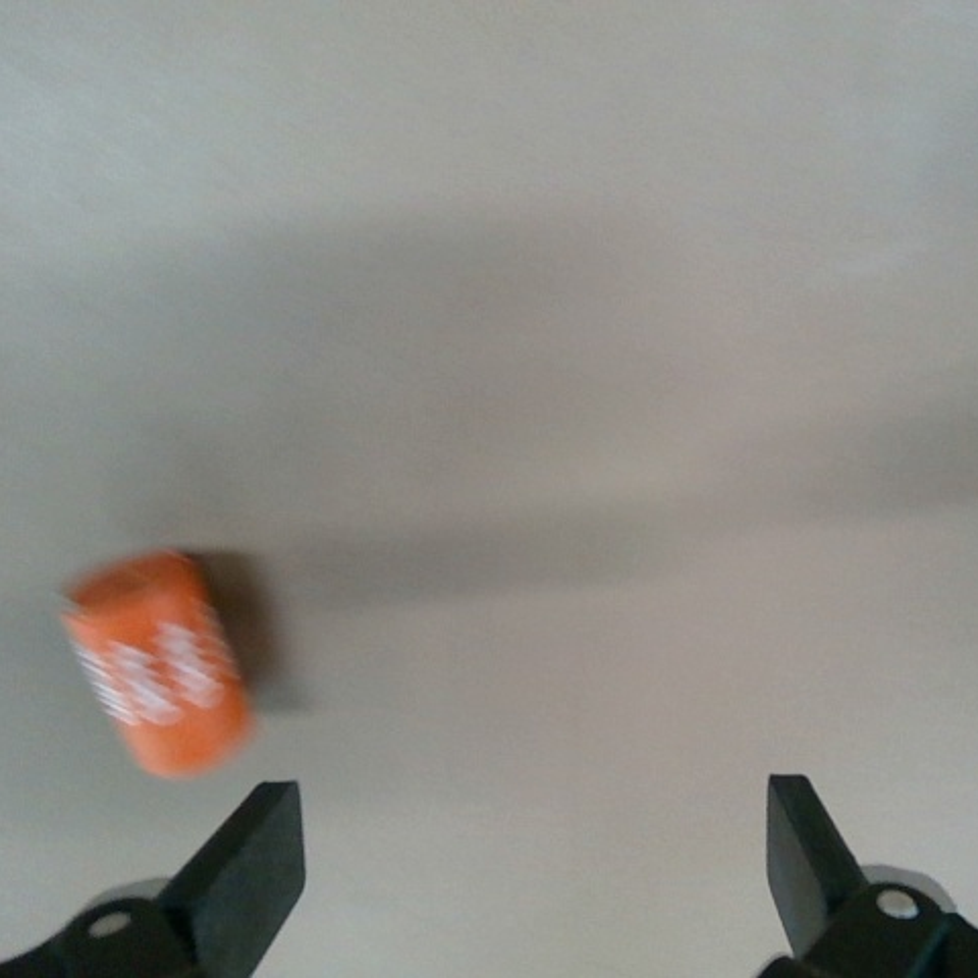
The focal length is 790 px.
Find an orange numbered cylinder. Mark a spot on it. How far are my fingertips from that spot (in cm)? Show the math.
Where the fingertips would meet: at (539, 796), depth ≈ 16.4 cm
Orange numbered cylinder: at (141, 620), depth ≈ 28.9 cm
Ahead = object depth − fingertip depth = 28.9 − 16.4 = 12.5 cm
Right of the fingertips ≈ -15.5 cm
Down from the fingertips ≈ -1.7 cm
Total distance = √(ahead² + right² + down²) = √(12.5² + (-15.5)² + (-1.7)²) = 20.0 cm
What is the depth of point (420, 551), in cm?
31.2
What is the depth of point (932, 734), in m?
0.337
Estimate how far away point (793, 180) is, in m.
0.246
